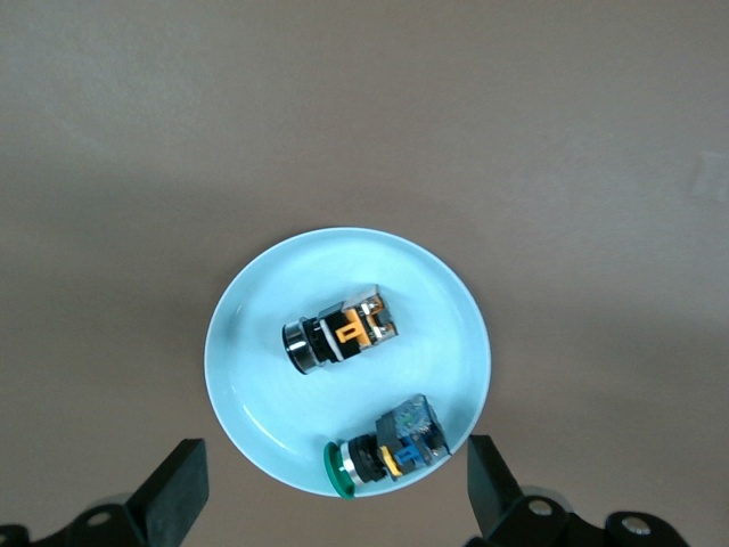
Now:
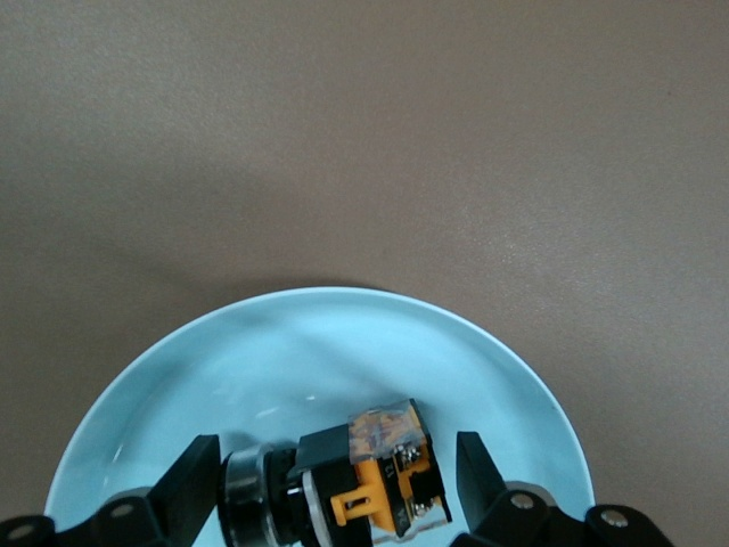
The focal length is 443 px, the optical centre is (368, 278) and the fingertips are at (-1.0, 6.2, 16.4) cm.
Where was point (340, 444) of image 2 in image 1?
[338, 307]
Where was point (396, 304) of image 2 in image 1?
[358, 233]
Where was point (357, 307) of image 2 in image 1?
[340, 238]
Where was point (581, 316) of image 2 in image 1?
[467, 223]
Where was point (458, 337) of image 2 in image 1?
[396, 246]
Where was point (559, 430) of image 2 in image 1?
[458, 288]
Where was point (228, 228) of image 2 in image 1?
[261, 210]
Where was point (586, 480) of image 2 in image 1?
[478, 316]
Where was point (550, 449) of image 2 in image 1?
[457, 300]
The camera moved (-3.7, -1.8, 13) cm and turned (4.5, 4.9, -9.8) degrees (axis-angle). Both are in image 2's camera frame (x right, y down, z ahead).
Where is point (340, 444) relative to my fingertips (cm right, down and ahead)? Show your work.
In image 1: (338, 307)
Lens distortion: small
With the camera's turn undone = (338, 307) rotated by (-4.5, -4.9, 9.8) degrees = (292, 334)
Shift in y = 334 - 444 = -110 px
Pixels from centre = 334 - 278 = 56 px
Depth = (focal length * move down - pixels from centre * move ahead) / shift = (443 * (-1.8) - 56 * 13) / (-110) = (-797.4 - 728) / (-110) = -1525.4 / (-110) = 13.9 cm
Right of the camera = (x - centre x) * depth / focal length = (340 - 368) * 13.9 / 443 = -0.9 cm
Down from the camera = (y - centre y) * depth / focal length = (444 - 278) * 13.9 / 443 = 5.2 cm
From the fingertips = (right, down, depth) - fingertips = (-0.9, 5.2, 13.9) - (-1.0, 6.2, 16.4) = (0.1, -1.0, -2.5) cm
Would the fingertips close on that exact spot? maybe
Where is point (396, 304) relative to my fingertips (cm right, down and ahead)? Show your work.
In image 1: (358, 233)
Lens distortion: small
With the camera's turn undone = (358, 233) rotated by (-4.5, -4.9, 9.8) degrees = (325, 263)
Shift in x = 325 - 396 = -71 px
Pixels from centre = 325 - 368 = -43 px
Depth = (focal length * move right - pixels from centre * move ahead) / shift = (443 * (-3.7) - (-43) * 13) / (-71) = (-1639.1 - (-559)) / (-71) = -1080.1 / (-71) = 15.2 cm
Right of the camera = (x - centre x) * depth / focal length = (396 - 368) * 15.2 / 443 = 1.0 cm
Down from the camera = (y - centre y) * depth / focal length = (304 - 278) * 15.2 / 443 = 0.9 cm
From the fingertips = (right, down, depth) - fingertips = (1.0, 0.9, 15.2) - (-1.0, 6.2, 16.4) = (2.0, -5.3, -1.2) cm
Would the fingertips close on that exact spot? no
